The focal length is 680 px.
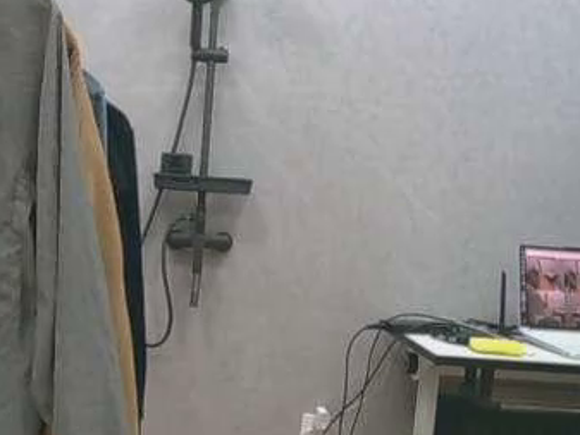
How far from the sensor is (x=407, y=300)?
2.104 m

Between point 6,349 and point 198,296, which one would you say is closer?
point 6,349

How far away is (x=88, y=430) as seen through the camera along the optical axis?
0.586 m

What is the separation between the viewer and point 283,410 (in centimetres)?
206.0

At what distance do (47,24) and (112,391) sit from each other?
0.343 meters

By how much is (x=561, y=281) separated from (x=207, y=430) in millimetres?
1105

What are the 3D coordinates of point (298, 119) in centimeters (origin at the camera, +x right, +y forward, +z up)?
(2.0, 206.7, 28.5)

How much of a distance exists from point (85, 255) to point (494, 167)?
172.3 centimetres

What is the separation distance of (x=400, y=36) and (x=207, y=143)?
64.4 cm

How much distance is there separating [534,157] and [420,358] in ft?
2.396

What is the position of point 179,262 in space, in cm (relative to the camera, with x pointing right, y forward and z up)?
(-33.1, 201.8, -13.4)

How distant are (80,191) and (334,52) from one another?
1.559 m

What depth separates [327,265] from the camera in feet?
6.811

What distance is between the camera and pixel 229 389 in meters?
2.040

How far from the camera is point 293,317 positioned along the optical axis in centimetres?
206.4

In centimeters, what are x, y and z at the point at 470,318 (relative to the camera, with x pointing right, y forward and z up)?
(54.5, 212.1, -31.3)

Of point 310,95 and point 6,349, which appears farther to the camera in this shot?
point 310,95

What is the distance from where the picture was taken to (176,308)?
2.022m

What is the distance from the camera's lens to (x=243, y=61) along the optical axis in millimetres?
2049

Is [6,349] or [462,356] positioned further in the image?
[462,356]

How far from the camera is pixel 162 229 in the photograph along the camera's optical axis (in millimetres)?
2009
